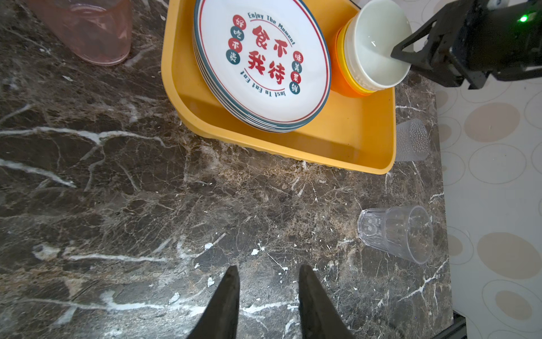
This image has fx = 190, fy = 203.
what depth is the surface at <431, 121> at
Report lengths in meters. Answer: 0.566 meters
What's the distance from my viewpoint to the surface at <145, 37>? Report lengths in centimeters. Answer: 22.0 centimeters
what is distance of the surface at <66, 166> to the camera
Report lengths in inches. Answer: 7.0 inches
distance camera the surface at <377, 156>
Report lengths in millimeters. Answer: 333 millimeters
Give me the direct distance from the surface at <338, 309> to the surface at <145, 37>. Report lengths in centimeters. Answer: 45.8 centimeters
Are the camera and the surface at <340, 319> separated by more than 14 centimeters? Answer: no
